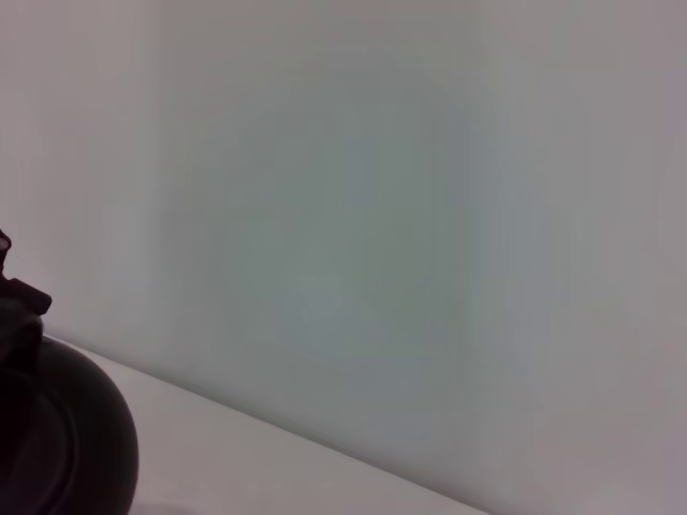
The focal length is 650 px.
**Question:** For this image, determine the depth of the point at (x=563, y=395). (in mm) A rough figure will do.
**Answer:** Maybe 379 millimetres.

**Question:** Give the depth of the point at (x=622, y=400) relative to the camera. (in mm) A rough figure will do.
**Answer:** About 362 millimetres from the camera.

**Question:** What depth does the camera see the point at (x=56, y=133) at? (in mm) A rough figure will do.
**Answer:** The depth is 558 millimetres.

